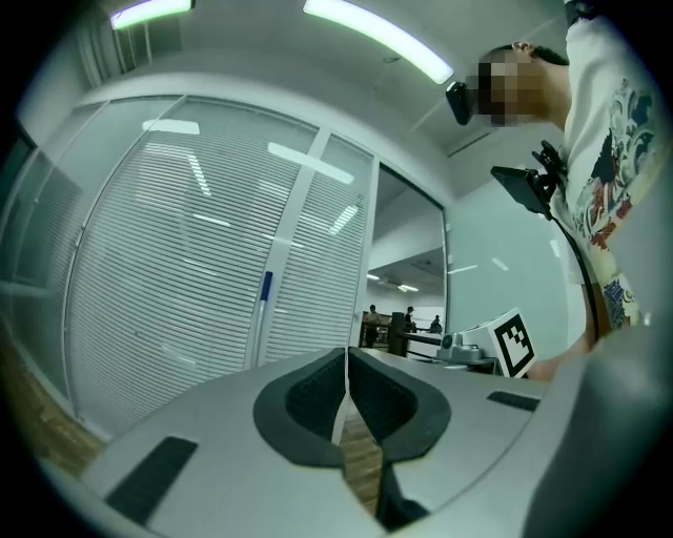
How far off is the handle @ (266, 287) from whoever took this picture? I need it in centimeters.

64.5 centimeters

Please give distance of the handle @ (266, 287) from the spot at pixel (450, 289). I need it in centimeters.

149.2 centimeters

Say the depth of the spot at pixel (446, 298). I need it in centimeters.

130.6 centimeters

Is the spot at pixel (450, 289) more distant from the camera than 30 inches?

yes

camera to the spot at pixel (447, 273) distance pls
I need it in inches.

53.7 inches

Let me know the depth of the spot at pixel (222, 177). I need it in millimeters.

668 millimeters

